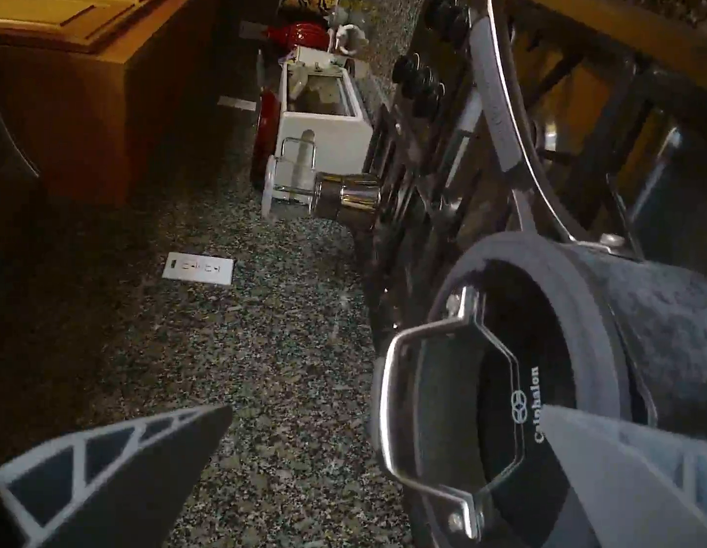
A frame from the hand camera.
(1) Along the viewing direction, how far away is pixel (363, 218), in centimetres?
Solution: 77.2cm
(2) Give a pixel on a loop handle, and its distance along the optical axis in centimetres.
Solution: (385, 408), 18.4cm
